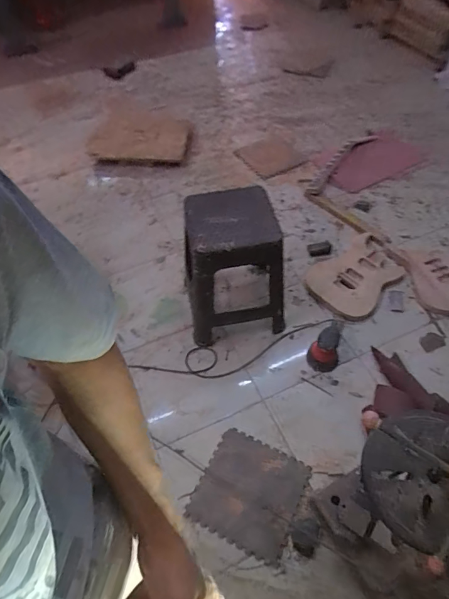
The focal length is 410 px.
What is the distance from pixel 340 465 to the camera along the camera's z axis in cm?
125.1

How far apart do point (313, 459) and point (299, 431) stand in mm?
102

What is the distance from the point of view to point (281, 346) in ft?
5.044

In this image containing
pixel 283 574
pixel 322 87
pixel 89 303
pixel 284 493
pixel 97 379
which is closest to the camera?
pixel 89 303

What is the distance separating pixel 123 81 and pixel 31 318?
2743 mm

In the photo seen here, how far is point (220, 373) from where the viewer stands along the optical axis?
1467mm

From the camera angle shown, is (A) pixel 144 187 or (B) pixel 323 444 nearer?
(B) pixel 323 444

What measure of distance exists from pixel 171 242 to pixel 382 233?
0.954 metres

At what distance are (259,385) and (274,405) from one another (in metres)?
0.091

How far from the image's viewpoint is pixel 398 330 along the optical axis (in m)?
1.562

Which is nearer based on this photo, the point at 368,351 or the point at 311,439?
the point at 311,439

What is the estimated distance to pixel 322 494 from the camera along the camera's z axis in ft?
3.889

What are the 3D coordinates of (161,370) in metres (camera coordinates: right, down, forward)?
(-0.229, 0.260, 1.466)

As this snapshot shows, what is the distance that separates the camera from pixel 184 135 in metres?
2.068

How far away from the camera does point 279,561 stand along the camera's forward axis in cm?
111.4

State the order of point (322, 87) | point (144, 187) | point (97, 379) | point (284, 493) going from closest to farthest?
point (97, 379), point (284, 493), point (144, 187), point (322, 87)

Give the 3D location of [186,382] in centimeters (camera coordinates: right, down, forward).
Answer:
(-13.5, 29.8, 144.9)

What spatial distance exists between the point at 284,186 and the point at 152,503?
1.852m

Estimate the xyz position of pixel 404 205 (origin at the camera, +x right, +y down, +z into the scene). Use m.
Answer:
(0.854, -0.442, 1.924)

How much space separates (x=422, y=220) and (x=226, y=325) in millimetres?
1059

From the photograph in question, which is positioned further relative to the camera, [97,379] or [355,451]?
[355,451]

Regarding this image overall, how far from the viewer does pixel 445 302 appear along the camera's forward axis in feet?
5.247

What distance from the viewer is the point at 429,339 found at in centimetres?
154.1
